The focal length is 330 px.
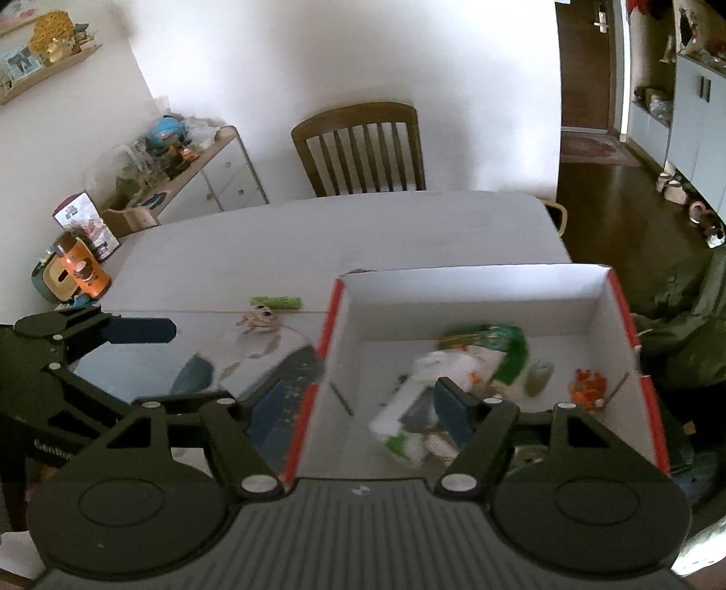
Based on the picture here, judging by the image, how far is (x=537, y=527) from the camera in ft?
0.128

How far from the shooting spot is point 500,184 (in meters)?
1.202

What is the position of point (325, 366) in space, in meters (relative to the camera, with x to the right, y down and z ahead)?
(-0.029, 0.056, 0.277)

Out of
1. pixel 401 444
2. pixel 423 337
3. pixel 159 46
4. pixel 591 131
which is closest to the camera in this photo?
pixel 401 444

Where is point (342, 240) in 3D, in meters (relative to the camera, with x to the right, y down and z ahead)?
(-0.030, -0.100, 0.567)

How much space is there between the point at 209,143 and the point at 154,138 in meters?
0.244

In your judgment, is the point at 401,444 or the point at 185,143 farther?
the point at 185,143

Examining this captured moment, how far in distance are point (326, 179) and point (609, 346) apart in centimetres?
112.7

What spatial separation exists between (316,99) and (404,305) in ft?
3.292

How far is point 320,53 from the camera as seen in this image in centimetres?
89.7

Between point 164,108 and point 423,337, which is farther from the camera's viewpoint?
point 164,108

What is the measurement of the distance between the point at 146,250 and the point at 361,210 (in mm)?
668

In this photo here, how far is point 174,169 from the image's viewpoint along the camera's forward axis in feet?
3.491

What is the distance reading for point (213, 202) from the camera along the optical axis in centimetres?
111.6

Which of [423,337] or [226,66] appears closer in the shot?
[423,337]

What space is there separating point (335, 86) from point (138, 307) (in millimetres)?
922

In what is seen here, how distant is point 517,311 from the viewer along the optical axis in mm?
320

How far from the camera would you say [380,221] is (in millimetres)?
575

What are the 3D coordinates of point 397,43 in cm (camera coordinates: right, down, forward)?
(12.2, -83.4, 85.8)

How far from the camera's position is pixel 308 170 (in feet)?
3.702

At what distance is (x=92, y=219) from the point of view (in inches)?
29.76

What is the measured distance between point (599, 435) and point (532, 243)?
43.7cm

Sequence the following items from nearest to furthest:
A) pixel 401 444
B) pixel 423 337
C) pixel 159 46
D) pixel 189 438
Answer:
pixel 189 438 < pixel 401 444 < pixel 423 337 < pixel 159 46
